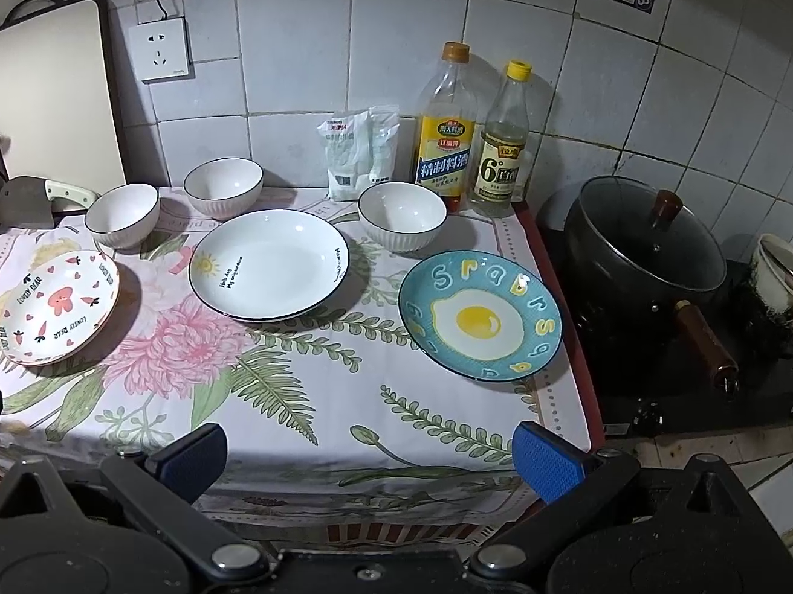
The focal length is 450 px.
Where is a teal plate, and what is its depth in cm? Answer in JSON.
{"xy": [481, 314], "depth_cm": 54.2}
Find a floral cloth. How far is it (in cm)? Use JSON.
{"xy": [343, 425], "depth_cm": 44.5}
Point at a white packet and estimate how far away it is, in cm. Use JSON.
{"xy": [346, 134], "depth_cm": 60.3}
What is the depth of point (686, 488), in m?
0.068
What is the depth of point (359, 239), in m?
0.623
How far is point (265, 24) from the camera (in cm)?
49.5
